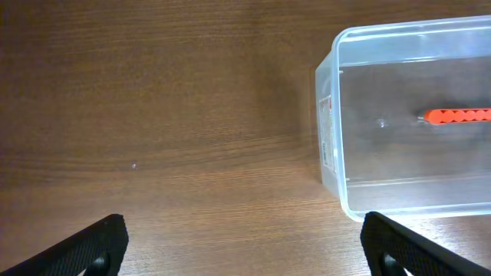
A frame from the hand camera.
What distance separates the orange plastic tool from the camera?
Roughly 30.5 cm
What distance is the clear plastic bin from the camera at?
Roughly 33.0 cm
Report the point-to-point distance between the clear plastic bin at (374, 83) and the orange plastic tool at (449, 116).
Roughly 9.5 cm
